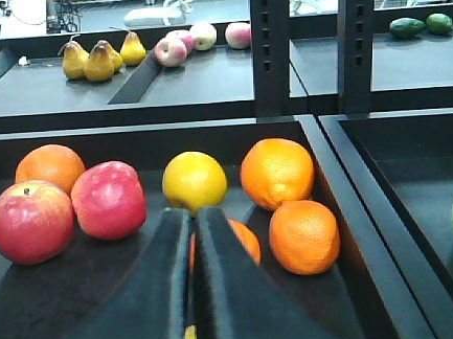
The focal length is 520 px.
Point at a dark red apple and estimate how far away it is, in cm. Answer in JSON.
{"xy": [31, 217], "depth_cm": 57.2}
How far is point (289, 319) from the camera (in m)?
0.07
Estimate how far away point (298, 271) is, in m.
0.53
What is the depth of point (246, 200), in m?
0.71
